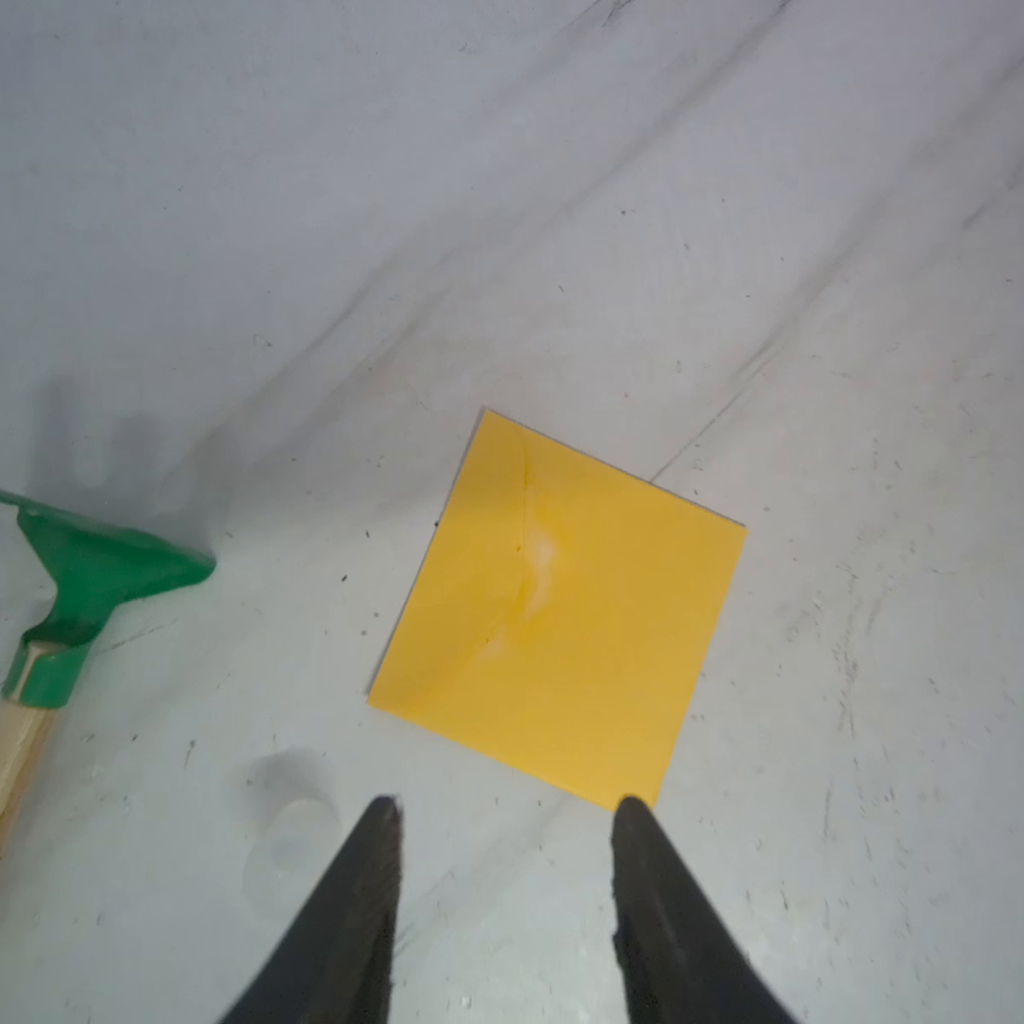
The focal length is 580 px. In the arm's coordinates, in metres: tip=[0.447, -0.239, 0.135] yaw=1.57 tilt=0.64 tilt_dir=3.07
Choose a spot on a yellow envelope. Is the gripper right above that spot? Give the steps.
Yellow envelope: pixel (556, 604)
Where the gripper would land: (495, 709)
Error right in the picture ≈ 0.023 m
Error up in the picture ≈ 0.035 m
Picture right, in the arm's axes = (cos(yaw), sin(yaw)) = (cos(1.57), sin(1.57)) = (0.001, 1.000)
Picture up, in the arm's axes = (-sin(yaw), cos(yaw)) = (-1.000, 0.001)
Move = error right × picture right + error up × picture up = 0.023 × (0.001, 1.000) + 0.035 × (-1.000, 0.001) = (-0.035, 0.023) m
New position = tip + move = (0.447, -0.239) + (-0.035, 0.023) = (0.412, -0.216) m
Length of the move = √((-0.035)² + 0.023²) = 0.042 m
Lined up (within 0.02 m)? 0.042 ≥ 0.02, so no
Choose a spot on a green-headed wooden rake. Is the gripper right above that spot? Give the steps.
Green-headed wooden rake: pixel (62, 619)
Where the gripper would land: (495, 709)
Error right in the picture ≈ -0.151 m
Error up in the picture ≈ 0.032 m
Picture right, in the arm's axes = (cos(yaw), sin(yaw)) = (cos(1.57), sin(1.57)) = (0.001, 1.000)
Picture up, in the arm's axes = (-sin(yaw), cos(yaw)) = (-1.000, 0.001)
Move = error right × picture right + error up × picture up = -0.151 × (0.001, 1.000) + 0.032 × (-1.000, 0.001) = (-0.032, -0.151) m
New position = tip + move = (0.447, -0.239) + (-0.032, -0.151) = (0.415, -0.390) m
Length of the move = √((-0.032)² + (-0.151)²) = 0.154 m
Lined up (within 0.02 m)? 0.154 ≥ 0.02, so no
